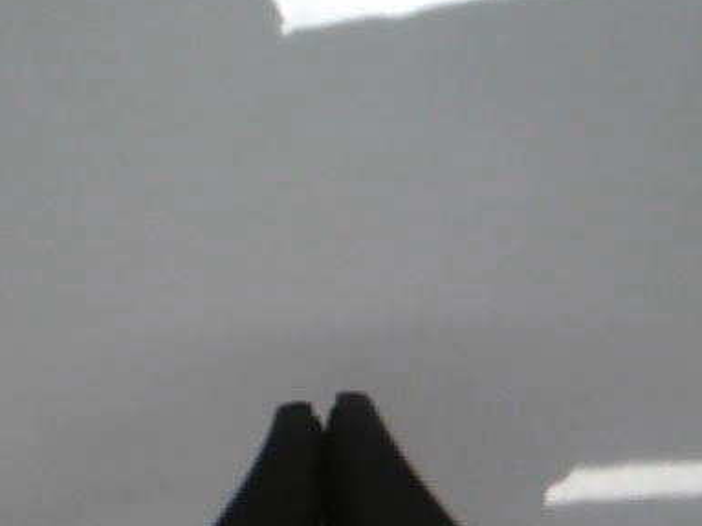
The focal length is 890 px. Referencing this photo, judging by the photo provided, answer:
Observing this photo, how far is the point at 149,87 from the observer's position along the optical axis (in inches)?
9.35

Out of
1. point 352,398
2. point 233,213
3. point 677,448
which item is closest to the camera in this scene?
point 352,398

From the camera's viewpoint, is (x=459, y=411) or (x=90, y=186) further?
(x=90, y=186)

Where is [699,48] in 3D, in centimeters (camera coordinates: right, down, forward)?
(8.5, -5.3, 22.1)

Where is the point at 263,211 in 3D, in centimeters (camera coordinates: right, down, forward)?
(-2.3, -1.3, 22.9)

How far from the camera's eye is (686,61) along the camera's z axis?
0.221 metres

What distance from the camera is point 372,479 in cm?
9.2

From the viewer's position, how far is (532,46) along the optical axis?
0.226 metres

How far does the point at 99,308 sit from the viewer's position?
23.0cm

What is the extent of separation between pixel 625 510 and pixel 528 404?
0.031 meters

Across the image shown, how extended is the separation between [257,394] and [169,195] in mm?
57

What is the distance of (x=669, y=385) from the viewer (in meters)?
0.212

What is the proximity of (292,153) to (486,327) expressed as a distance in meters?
0.066

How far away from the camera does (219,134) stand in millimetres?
234

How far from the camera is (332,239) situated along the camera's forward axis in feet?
0.739

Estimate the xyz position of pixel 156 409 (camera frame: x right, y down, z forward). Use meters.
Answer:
(-0.048, 0.036, 0.224)

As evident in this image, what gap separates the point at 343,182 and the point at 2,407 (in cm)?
10.4

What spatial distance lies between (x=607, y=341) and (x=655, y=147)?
0.049 metres

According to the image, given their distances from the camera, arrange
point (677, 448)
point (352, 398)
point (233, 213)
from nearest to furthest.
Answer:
point (352, 398) → point (677, 448) → point (233, 213)

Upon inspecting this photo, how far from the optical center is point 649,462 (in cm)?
20.9

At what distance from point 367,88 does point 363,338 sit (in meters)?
0.064

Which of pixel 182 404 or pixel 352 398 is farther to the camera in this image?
pixel 182 404
